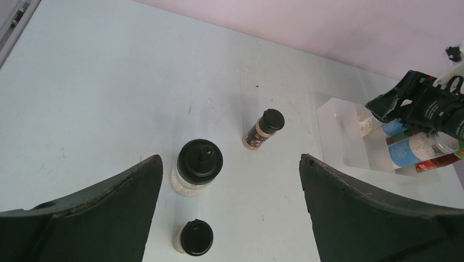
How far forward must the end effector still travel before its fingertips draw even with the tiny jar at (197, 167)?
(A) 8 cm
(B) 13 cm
(A)
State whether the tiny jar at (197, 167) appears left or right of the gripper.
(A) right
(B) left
(B)
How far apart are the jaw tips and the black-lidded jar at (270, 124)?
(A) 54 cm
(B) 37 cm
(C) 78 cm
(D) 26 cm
(D)
